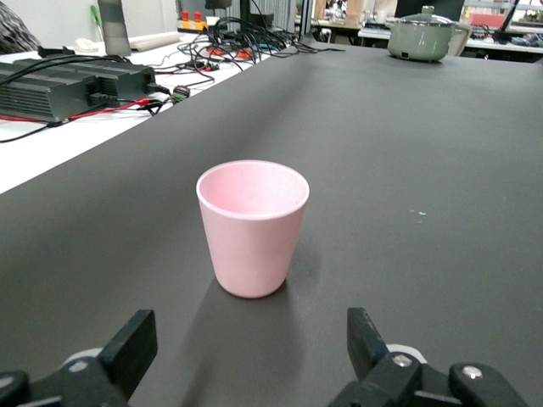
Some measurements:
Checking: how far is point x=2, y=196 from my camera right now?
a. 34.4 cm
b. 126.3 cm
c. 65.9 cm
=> a
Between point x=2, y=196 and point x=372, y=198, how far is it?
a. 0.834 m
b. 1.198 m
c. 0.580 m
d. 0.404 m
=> d
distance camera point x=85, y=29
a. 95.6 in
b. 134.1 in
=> a
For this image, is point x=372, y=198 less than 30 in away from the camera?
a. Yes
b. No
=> a
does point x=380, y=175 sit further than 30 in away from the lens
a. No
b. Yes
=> a
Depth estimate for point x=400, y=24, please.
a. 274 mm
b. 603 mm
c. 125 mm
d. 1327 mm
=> d
